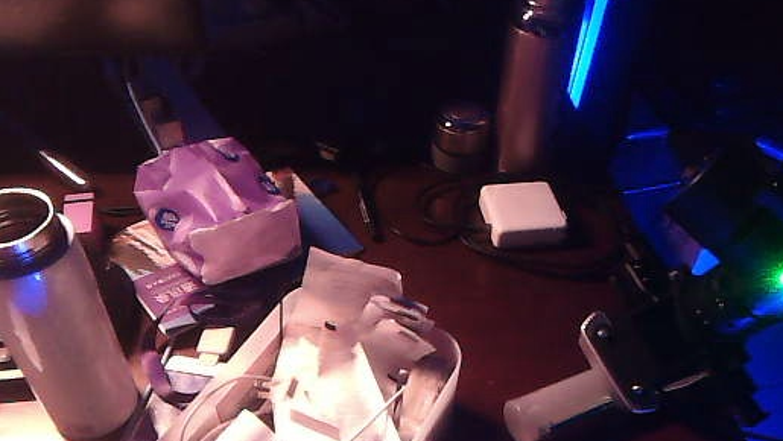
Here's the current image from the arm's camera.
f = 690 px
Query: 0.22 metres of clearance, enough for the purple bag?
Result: yes
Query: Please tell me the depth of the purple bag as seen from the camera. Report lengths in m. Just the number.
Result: 0.604
